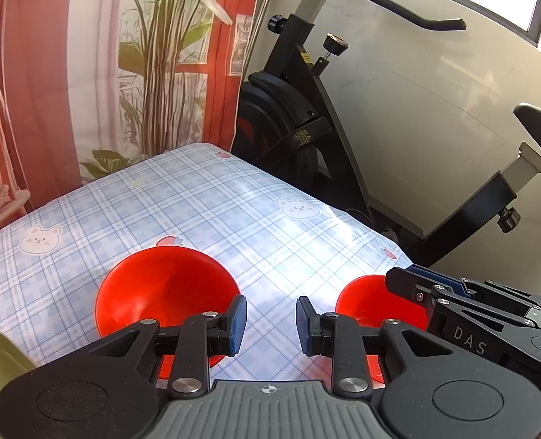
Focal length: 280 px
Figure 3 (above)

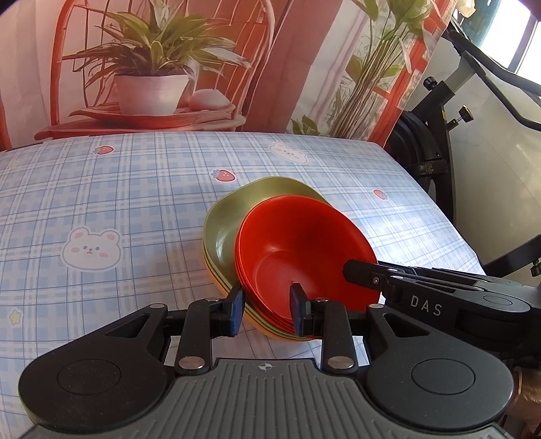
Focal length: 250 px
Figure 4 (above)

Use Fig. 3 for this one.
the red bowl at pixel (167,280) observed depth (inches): 10
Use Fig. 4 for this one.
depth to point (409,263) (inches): 13
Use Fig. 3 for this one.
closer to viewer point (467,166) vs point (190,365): point (190,365)
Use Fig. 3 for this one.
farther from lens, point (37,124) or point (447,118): point (447,118)
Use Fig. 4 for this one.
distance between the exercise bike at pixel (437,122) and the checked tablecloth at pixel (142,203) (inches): 35
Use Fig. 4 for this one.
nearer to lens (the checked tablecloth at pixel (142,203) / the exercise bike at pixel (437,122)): checked tablecloth
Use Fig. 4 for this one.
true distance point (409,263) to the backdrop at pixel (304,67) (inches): 18
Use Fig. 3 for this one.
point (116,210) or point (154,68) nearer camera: point (116,210)
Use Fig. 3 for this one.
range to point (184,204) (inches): 14
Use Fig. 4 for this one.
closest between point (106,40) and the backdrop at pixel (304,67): point (106,40)
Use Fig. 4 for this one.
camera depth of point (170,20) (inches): 12
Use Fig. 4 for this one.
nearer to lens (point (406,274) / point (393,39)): point (406,274)
